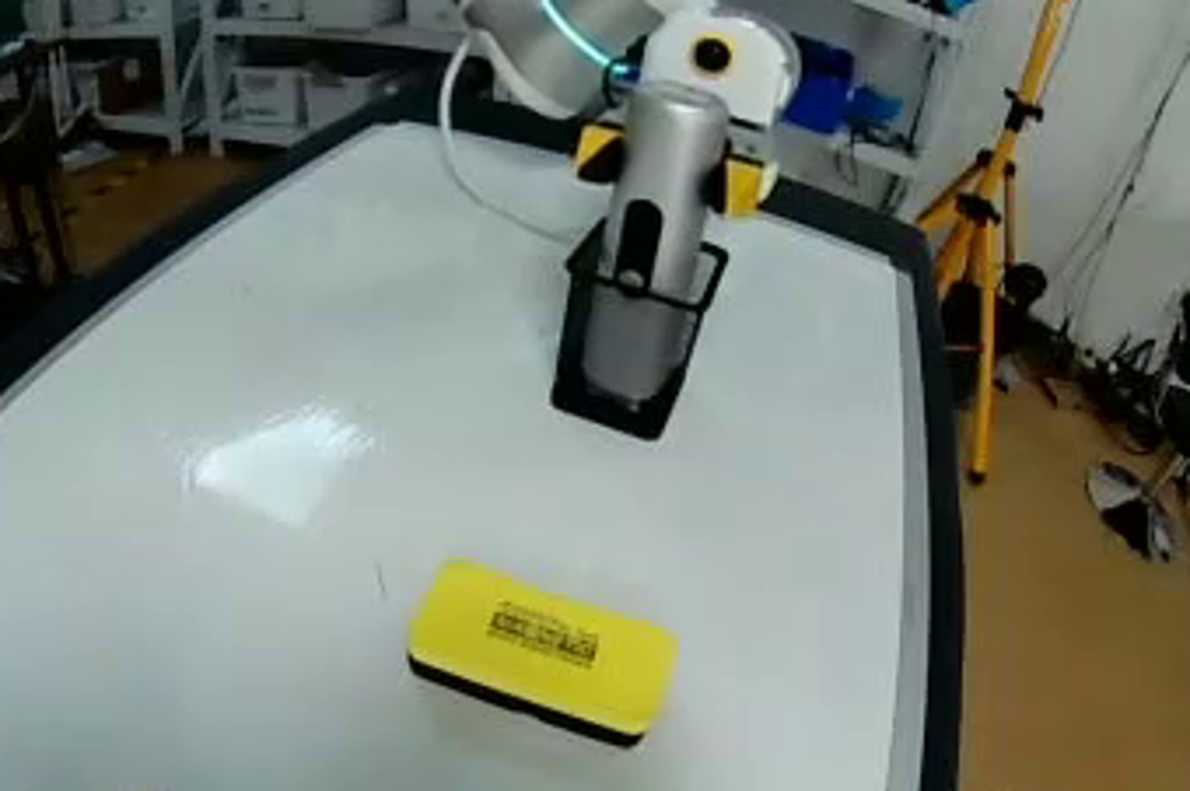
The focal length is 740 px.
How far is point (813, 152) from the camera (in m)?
2.094
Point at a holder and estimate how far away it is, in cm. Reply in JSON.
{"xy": [631, 344], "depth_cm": 39.2}
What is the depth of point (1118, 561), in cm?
161.9
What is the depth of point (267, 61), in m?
2.106
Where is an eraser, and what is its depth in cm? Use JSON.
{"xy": [537, 652], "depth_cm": 30.0}
